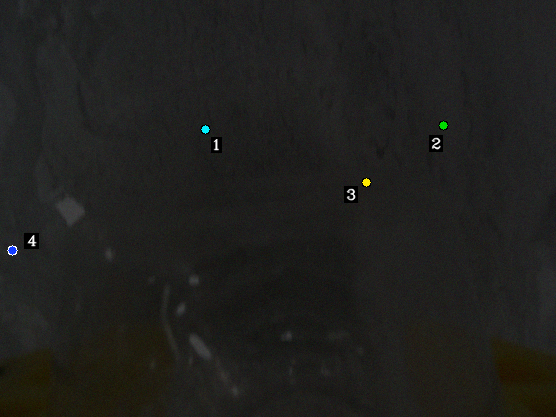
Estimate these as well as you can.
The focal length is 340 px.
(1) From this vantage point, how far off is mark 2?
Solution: 9.0 centimeters or so.
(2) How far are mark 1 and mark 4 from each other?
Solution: Around 5.8 centimeters.
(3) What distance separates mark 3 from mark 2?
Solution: 2.6 centimeters or so.
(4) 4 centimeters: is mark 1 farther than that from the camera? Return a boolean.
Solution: True
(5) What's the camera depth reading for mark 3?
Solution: Around 9.0 centimeters.
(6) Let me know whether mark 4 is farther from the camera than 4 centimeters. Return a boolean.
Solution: True
